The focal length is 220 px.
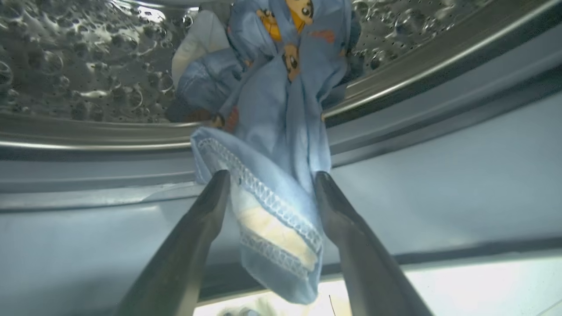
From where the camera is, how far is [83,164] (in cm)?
11.9

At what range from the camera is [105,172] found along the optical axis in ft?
0.404

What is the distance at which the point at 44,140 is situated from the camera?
4.44 inches

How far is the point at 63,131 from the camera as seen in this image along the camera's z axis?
0.399 ft

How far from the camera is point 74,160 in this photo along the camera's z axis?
0.118m

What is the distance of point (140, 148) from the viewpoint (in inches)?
5.24

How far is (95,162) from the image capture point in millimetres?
122

